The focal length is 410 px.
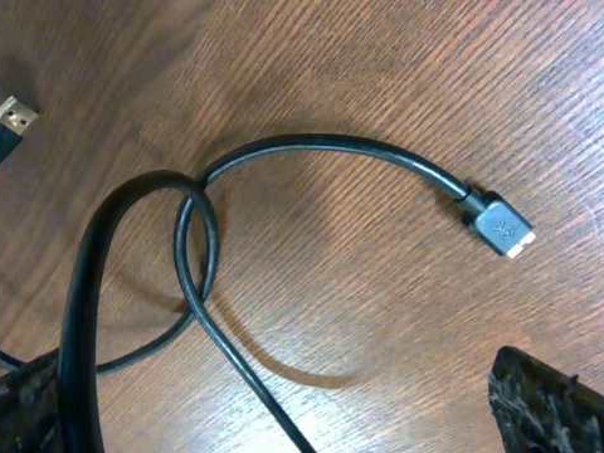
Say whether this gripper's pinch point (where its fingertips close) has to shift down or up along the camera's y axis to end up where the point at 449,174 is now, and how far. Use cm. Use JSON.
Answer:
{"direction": "up", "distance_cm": 5.3}

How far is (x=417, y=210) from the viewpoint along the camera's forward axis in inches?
6.16

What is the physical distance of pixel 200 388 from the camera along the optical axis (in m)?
0.225

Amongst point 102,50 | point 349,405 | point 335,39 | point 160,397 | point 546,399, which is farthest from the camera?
point 160,397

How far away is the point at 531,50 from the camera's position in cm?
12.8

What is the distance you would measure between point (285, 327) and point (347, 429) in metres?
0.067

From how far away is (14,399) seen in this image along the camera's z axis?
2.74 inches

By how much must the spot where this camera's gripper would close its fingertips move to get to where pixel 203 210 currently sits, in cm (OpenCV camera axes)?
(-3.7, -4.1, 6.9)

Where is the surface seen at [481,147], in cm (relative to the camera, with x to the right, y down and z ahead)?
(6.2, -2.7, 14.3)

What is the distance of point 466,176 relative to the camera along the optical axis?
148 millimetres

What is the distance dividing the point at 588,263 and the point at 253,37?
5.74 inches

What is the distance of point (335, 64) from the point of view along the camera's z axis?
14.2 centimetres

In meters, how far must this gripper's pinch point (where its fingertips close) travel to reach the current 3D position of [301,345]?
0.103

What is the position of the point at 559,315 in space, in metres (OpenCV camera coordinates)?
(0.100, 0.034, 0.160)

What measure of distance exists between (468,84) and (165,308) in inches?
6.65

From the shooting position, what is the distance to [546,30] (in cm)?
12.5

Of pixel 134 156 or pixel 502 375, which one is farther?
pixel 134 156

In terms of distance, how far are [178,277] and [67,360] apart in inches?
4.70

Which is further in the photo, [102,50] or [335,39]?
[102,50]

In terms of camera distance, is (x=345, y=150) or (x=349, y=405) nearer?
(x=345, y=150)

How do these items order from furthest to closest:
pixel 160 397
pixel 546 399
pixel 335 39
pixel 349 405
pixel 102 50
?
pixel 160 397
pixel 349 405
pixel 102 50
pixel 335 39
pixel 546 399

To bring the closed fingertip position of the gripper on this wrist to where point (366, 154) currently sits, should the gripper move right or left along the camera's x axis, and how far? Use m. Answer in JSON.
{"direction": "right", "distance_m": 0.026}

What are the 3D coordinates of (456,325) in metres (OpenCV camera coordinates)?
(0.064, 0.041, 0.172)

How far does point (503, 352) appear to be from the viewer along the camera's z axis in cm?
9.2

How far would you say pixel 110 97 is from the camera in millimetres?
167

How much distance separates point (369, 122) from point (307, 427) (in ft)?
0.530

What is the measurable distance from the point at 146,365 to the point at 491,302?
182 mm
